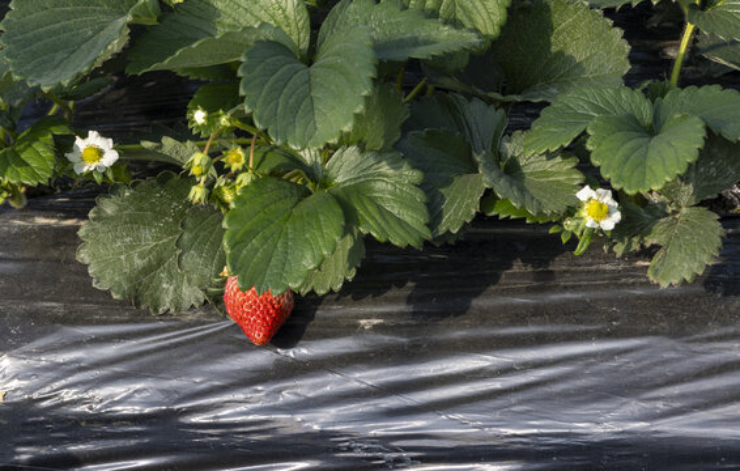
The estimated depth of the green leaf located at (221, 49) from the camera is 23.8 in.
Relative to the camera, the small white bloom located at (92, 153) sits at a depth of 26.2 in.
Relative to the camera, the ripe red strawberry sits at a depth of 25.2 in.
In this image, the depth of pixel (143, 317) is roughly 26.7 in.
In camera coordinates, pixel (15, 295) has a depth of 27.3 in.
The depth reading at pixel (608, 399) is 24.7 in.
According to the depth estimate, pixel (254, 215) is 23.6 in from the camera.
